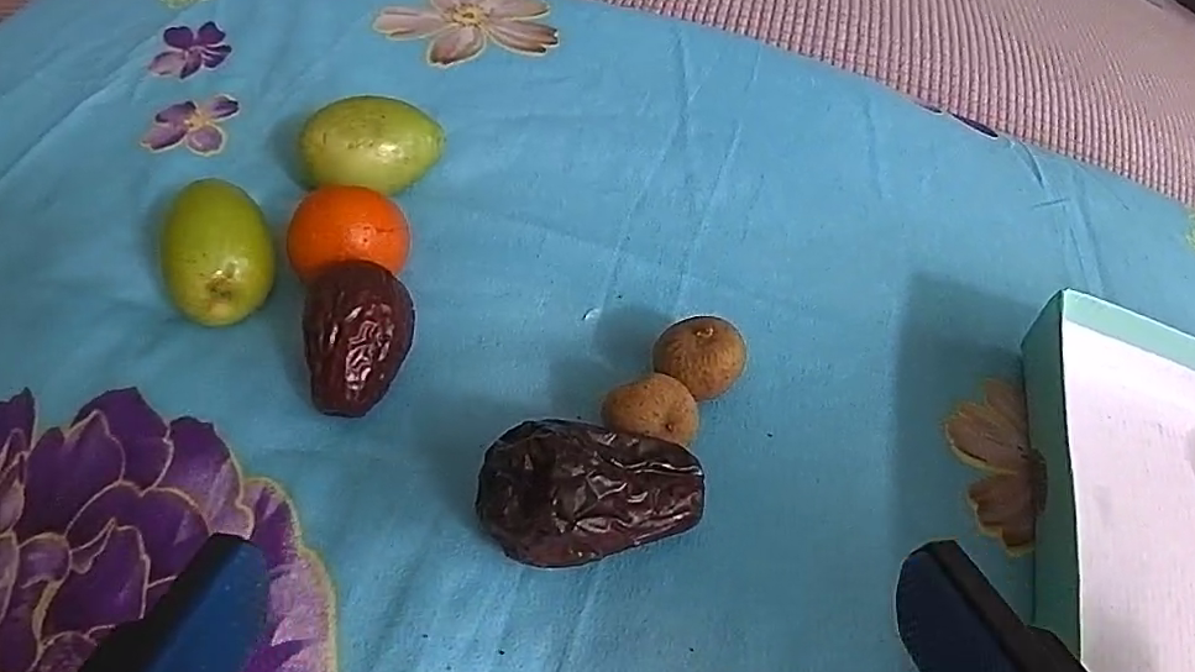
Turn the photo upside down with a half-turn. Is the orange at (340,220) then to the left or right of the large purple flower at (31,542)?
Left
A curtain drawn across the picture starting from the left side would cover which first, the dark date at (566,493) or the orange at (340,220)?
The orange
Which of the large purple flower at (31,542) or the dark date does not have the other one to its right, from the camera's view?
The dark date
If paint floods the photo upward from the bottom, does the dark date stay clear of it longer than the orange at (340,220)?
No
